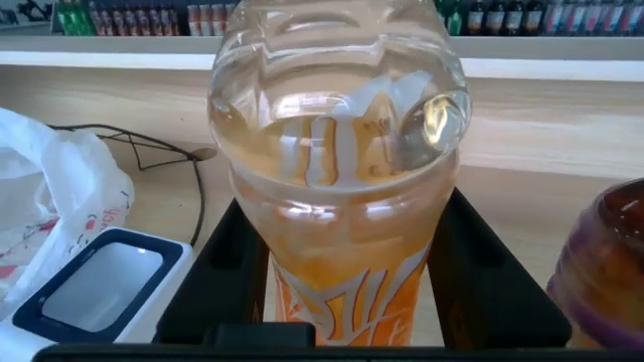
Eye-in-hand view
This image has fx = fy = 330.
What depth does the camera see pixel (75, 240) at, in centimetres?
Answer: Approximately 32.8 cm
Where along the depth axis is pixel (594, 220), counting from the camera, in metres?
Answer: Approximately 0.114 m
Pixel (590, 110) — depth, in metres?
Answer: Approximately 0.401 m
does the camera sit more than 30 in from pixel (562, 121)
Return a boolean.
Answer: False
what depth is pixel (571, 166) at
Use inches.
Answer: Approximately 17.7 in
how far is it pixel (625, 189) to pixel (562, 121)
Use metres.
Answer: Approximately 0.375 m
